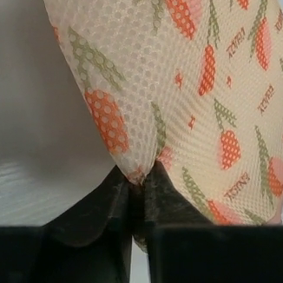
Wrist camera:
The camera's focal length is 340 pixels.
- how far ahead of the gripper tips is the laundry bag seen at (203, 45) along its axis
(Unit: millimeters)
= 54
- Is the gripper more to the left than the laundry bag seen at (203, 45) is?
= yes
